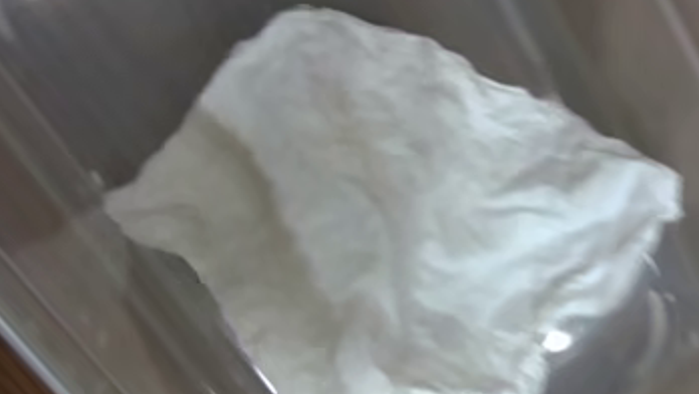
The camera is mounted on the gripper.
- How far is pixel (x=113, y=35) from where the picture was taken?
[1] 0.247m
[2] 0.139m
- [1]
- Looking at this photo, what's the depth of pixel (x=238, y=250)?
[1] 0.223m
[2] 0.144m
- [1]
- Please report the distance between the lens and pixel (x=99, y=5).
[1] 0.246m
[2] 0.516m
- [1]
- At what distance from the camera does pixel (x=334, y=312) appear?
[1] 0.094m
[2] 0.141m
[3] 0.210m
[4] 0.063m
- [3]
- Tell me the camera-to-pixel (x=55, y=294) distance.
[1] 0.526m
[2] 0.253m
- [2]
